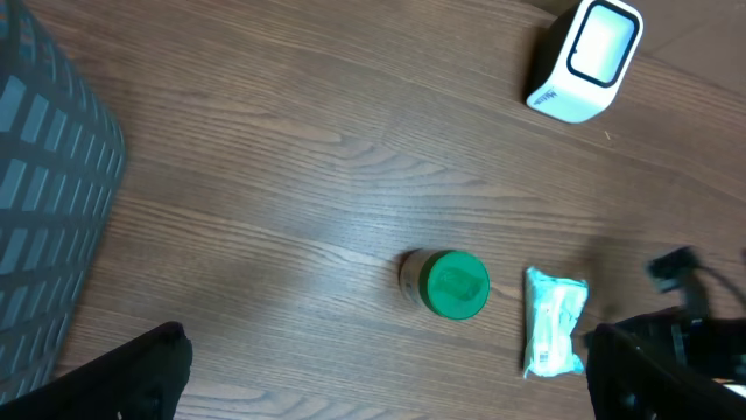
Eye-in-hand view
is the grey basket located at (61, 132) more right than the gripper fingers no
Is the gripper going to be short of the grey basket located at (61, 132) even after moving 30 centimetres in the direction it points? no
